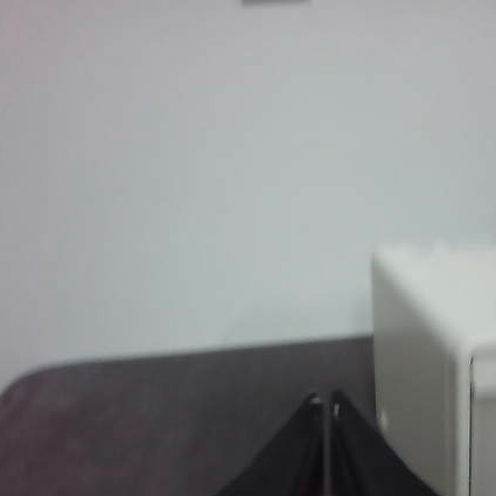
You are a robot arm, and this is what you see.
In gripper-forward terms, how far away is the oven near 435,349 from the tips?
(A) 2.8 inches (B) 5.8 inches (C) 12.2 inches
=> B
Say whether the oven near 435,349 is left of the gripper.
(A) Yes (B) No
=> B
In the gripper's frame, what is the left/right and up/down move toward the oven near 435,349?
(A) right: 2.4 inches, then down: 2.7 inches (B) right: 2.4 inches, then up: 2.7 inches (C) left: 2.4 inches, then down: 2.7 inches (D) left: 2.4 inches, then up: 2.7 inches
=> A
